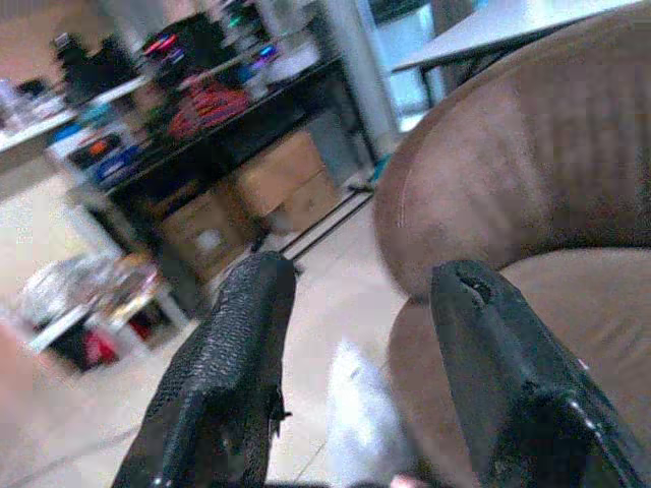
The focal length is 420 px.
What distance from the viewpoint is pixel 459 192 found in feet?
2.538

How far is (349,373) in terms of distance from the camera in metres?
0.776

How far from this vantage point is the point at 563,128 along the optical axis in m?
0.726

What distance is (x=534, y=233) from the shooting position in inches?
31.95

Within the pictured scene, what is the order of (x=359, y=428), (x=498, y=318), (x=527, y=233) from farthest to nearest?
(x=527, y=233) > (x=359, y=428) > (x=498, y=318)

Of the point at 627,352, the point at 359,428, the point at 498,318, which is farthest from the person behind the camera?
the point at 359,428

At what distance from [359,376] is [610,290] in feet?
1.470

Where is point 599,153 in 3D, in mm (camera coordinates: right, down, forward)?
(460, -155, 703)

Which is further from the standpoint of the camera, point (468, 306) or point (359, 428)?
point (359, 428)

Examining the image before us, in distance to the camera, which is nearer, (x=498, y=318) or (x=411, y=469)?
(x=498, y=318)

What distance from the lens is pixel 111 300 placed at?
5.455 feet

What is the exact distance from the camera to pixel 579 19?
80.6 centimetres

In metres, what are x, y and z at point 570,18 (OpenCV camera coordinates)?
(0.482, -0.453, 0.827)

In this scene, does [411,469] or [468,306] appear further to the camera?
[411,469]

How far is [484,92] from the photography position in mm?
786

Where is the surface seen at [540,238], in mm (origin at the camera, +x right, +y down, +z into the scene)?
(416, -10, 816)

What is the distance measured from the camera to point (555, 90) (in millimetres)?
726

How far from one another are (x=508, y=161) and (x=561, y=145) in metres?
0.091

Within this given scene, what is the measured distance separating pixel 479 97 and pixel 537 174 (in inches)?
7.18

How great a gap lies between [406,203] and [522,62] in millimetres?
346

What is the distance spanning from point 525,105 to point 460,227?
250 millimetres

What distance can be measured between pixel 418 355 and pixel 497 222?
30.1cm

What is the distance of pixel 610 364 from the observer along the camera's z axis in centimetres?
54.9
